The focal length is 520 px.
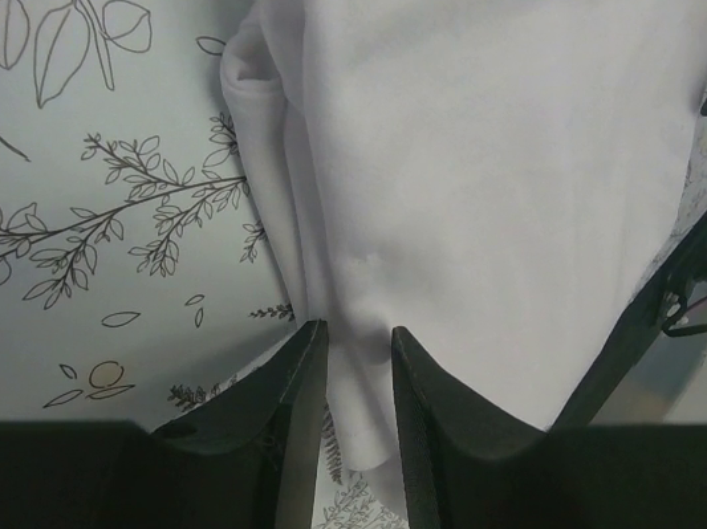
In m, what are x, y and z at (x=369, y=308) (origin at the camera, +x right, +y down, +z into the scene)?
(0.004, 0.012, 0.140)

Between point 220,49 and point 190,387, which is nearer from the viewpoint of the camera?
point 220,49

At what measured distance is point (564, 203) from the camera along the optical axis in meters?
0.180

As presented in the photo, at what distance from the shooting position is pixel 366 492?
0.227m

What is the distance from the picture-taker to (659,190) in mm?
250

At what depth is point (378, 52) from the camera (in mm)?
108

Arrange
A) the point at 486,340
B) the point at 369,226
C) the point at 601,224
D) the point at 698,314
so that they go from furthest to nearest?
1. the point at 698,314
2. the point at 601,224
3. the point at 486,340
4. the point at 369,226

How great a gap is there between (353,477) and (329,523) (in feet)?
0.071

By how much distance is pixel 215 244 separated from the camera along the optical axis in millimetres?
126

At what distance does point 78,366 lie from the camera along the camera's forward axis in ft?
0.373

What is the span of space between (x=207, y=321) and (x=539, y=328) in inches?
4.85

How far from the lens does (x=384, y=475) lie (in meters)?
0.200

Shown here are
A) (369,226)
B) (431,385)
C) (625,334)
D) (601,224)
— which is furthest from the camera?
(625,334)

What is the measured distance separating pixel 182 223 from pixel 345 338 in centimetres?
5.5

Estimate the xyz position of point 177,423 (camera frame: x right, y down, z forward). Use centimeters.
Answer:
(-2.6, 2.4, 7.7)

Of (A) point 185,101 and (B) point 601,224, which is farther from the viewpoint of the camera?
(B) point 601,224

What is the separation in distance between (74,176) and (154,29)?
3.2cm

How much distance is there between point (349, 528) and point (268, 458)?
0.627ft

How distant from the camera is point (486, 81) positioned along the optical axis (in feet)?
0.452

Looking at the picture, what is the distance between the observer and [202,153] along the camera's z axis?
115 mm

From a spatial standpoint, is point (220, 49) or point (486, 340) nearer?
point (220, 49)

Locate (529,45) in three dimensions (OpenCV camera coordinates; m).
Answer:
(0.050, -0.061, 0.145)

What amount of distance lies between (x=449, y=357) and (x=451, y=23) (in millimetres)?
99
